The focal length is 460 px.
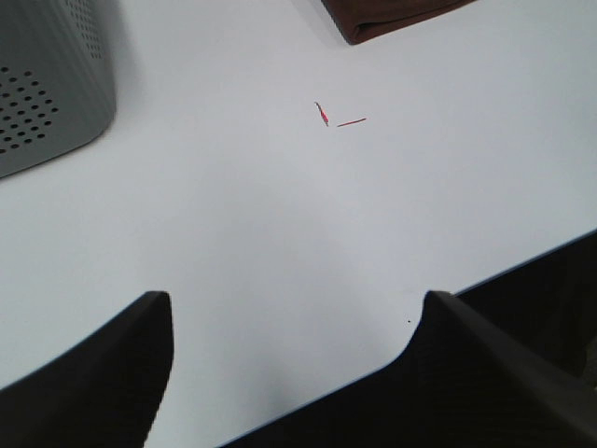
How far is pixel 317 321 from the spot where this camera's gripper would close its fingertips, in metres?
0.226

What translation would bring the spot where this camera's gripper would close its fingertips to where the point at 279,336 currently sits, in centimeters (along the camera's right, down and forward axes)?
(-1.3, 6.5, 21.5)

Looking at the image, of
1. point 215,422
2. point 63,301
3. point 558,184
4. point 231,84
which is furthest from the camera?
point 231,84

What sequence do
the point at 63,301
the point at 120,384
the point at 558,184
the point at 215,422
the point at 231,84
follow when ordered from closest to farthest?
1. the point at 120,384
2. the point at 215,422
3. the point at 63,301
4. the point at 558,184
5. the point at 231,84

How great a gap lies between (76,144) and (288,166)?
18.5cm

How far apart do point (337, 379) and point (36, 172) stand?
304mm

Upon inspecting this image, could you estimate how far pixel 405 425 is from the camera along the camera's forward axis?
324mm

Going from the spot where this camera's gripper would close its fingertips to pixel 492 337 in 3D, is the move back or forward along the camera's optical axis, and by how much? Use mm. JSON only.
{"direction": "back", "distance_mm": 28}

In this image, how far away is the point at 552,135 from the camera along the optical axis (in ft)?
1.351

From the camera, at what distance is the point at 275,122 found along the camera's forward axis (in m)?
0.422

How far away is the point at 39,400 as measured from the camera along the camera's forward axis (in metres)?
0.070

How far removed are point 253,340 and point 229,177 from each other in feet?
0.455

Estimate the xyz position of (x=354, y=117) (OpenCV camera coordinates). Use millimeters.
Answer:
(53, -80, 424)

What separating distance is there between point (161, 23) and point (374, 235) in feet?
1.023

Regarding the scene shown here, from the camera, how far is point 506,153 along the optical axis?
404mm

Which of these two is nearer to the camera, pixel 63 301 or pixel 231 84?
pixel 63 301

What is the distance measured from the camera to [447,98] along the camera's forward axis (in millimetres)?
432

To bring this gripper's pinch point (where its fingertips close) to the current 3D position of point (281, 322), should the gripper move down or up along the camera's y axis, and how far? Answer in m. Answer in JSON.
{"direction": "down", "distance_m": 0.056}

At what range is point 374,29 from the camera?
18.59 inches

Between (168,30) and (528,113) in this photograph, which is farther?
(168,30)

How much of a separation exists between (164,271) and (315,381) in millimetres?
141

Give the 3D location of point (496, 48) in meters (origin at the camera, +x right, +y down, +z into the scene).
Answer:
(0.198, -0.154, 0.459)

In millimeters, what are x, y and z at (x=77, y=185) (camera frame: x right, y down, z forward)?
(-186, -16, 395)

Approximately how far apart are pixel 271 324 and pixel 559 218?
0.245m

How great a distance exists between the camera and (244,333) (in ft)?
1.105

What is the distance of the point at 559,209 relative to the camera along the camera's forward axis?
379mm
